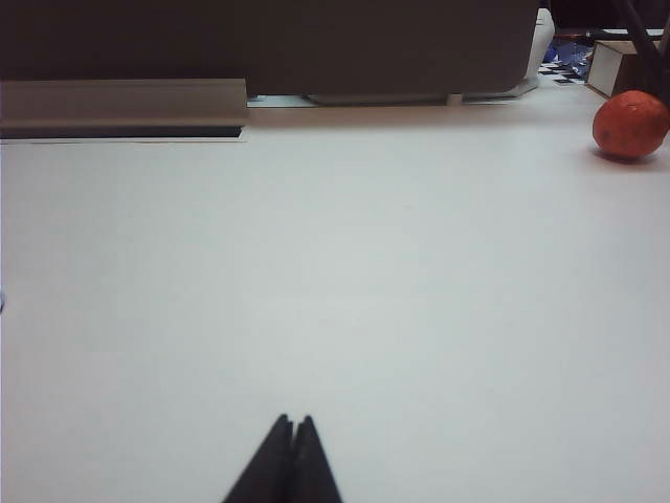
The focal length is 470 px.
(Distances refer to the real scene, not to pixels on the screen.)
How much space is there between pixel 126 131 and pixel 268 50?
0.233 meters

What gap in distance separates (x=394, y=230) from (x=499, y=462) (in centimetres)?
23.4

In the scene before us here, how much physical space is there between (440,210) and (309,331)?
210 millimetres

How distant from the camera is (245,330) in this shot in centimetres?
32.3

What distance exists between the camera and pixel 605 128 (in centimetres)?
56.1

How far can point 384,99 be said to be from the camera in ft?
2.467

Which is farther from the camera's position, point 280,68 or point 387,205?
point 280,68

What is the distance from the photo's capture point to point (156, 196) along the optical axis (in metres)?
0.496

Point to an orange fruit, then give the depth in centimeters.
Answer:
(630, 124), 54.1 centimeters

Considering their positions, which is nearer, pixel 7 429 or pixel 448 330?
pixel 7 429

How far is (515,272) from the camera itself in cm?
37.8

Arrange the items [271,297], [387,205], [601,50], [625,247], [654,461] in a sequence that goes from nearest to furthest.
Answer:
[654,461] → [271,297] → [625,247] → [387,205] → [601,50]

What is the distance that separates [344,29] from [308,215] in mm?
358

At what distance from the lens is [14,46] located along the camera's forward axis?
2.260ft

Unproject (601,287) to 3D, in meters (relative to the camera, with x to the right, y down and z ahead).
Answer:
(0.197, 0.028, 0.362)

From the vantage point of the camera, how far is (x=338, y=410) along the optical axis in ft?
0.879

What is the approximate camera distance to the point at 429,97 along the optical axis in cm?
75.8

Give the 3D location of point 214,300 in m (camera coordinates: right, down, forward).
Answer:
(-0.094, 0.037, 0.351)
